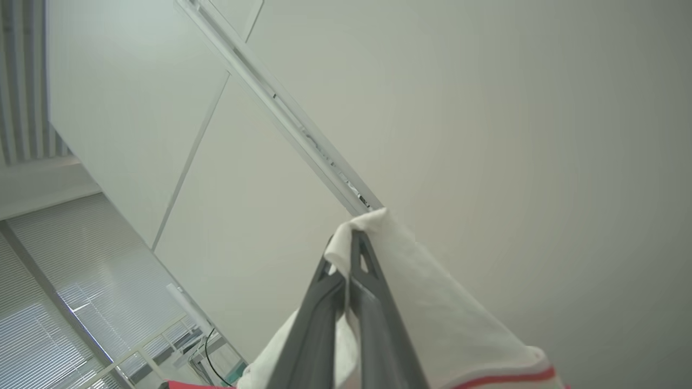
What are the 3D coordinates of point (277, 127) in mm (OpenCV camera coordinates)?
(-154, -154, 614)

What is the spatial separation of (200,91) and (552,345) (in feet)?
3.189

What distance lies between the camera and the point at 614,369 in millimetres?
474

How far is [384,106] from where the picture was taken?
51.0 cm

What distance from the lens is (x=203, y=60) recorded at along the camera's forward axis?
0.629m

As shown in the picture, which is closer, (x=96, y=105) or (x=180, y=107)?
(x=180, y=107)

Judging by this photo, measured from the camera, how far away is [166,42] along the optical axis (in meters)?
0.663

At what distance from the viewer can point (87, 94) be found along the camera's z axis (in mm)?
925

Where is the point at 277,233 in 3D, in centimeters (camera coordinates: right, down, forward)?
(-18.4, 10.5, 73.5)

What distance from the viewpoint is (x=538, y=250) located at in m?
0.470

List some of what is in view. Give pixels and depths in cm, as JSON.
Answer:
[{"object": "metal rail", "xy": [281, 114], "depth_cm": 58.7}]

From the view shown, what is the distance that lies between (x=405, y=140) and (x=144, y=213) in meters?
1.051

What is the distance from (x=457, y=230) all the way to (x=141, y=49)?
3.065ft

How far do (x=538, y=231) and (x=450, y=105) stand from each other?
0.269 meters

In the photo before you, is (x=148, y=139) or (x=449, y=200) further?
(x=148, y=139)

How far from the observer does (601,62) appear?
0.346m

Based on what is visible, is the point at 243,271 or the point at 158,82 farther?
the point at 243,271

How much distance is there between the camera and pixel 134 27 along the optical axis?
0.695 metres
